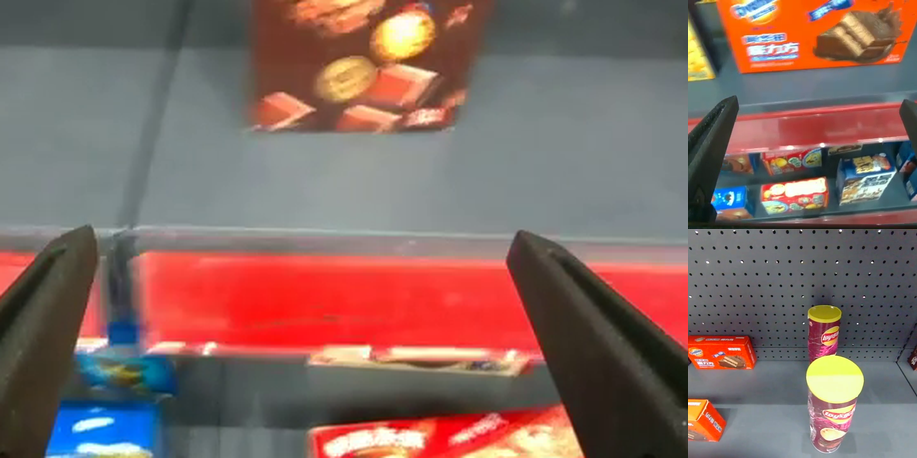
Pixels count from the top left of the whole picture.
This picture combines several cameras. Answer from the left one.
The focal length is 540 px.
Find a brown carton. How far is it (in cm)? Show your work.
Location: (370, 41)
Opposite edges: (252, 50), (477, 50)
Apparent size = 477 - 252 = 225 px
Physical size ≈ 8.9 cm
Distance from the camera = focal length * physical size / apparent size = 540 * 8.9 / 225 = 21.4 cm
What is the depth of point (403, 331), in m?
0.212
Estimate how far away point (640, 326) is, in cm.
9.0
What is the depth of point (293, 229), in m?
0.207
